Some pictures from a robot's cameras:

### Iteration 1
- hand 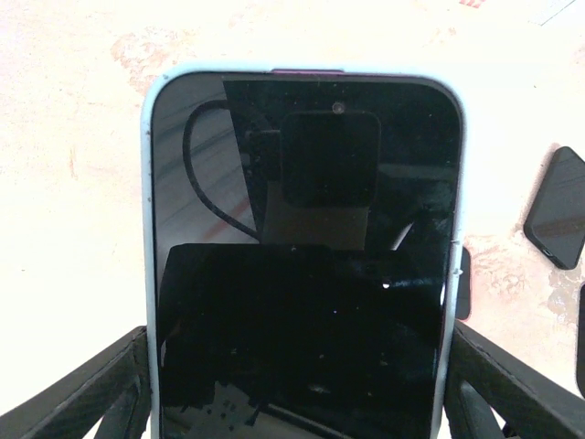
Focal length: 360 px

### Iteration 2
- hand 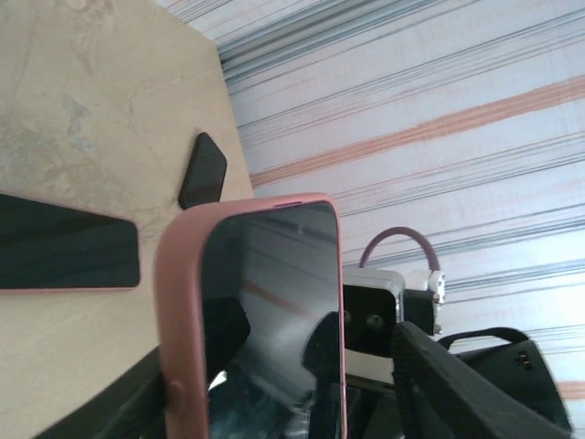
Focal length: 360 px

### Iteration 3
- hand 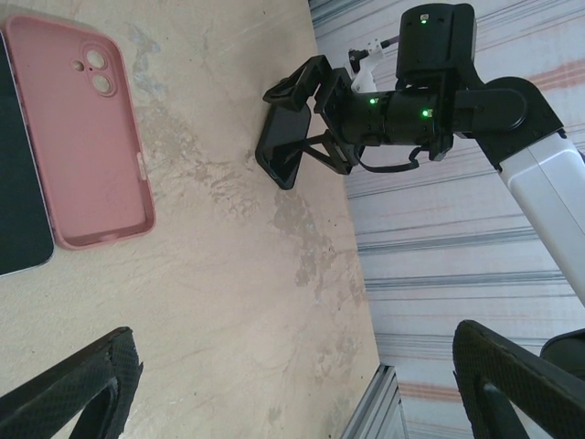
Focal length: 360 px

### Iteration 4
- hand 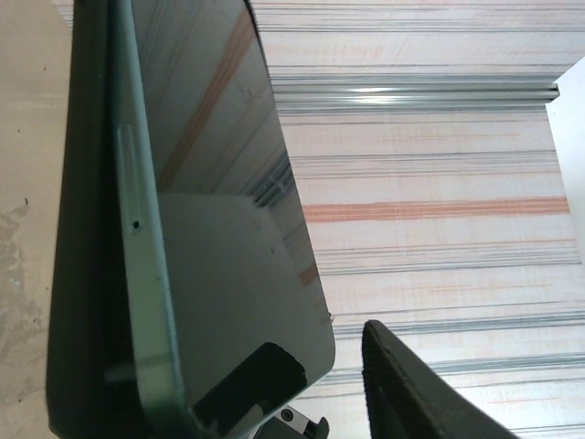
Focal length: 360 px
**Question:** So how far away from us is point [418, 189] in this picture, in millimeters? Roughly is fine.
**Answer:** 726 millimeters.

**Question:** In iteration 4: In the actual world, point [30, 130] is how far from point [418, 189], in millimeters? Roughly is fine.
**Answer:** 660 millimeters.

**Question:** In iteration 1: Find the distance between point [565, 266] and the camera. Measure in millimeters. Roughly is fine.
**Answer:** 386 millimeters.

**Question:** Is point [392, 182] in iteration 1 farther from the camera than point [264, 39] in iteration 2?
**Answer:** No.

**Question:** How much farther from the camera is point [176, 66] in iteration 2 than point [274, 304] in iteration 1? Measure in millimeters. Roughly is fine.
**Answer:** 460 millimeters.

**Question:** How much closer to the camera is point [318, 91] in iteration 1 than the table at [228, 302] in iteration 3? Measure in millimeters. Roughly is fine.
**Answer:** 274 millimeters.

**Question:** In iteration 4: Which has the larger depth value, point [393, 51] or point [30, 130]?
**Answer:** Point [393, 51].

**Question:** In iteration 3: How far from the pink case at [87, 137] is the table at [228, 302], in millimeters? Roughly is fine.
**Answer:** 191 millimeters.

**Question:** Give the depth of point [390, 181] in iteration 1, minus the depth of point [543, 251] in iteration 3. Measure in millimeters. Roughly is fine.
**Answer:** -483 millimeters.

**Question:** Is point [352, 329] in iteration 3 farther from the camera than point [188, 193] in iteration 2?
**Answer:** Yes.

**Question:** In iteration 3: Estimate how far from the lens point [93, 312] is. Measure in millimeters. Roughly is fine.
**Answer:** 237 millimeters.

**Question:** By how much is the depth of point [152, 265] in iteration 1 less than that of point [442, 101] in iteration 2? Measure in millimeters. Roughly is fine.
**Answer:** 567 millimeters.

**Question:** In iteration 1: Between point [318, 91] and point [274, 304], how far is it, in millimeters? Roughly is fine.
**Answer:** 49 millimeters.

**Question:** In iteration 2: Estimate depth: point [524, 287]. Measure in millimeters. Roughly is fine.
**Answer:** 648 millimeters.

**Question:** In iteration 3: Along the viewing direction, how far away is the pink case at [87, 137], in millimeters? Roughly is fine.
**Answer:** 249 millimeters.

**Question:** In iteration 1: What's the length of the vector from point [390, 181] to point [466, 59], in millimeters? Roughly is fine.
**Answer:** 440 millimeters.

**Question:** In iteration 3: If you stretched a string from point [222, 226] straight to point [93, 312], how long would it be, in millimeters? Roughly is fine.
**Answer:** 144 millimeters.

